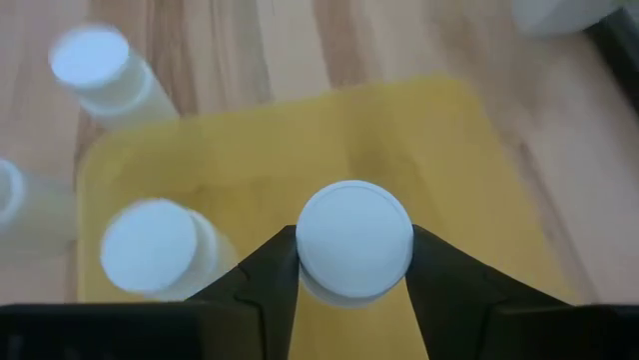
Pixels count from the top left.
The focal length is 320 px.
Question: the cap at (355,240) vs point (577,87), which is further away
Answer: Point (577,87)

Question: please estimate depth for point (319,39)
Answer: 25.7 cm

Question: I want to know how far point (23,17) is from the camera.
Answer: 25.1 cm

